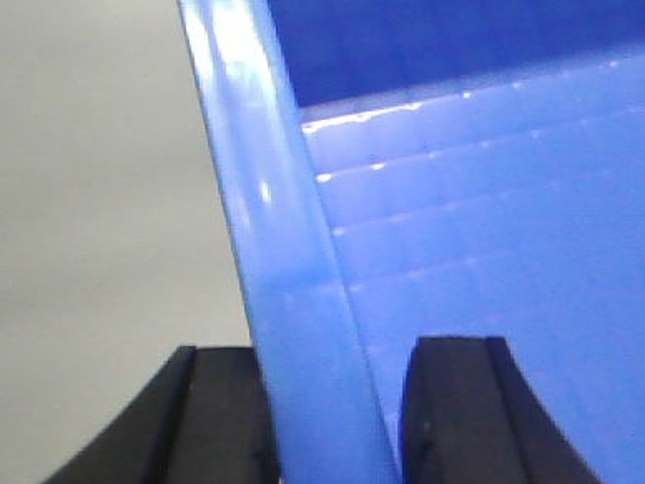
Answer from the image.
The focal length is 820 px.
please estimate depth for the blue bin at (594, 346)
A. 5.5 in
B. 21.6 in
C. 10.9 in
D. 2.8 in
C

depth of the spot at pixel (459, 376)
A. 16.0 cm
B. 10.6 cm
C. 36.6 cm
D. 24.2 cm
B

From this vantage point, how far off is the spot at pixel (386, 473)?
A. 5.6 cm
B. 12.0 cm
B

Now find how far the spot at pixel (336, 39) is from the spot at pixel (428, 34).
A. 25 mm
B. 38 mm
B

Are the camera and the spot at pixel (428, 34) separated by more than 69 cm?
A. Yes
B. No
B

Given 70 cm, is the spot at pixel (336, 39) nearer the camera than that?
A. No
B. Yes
B

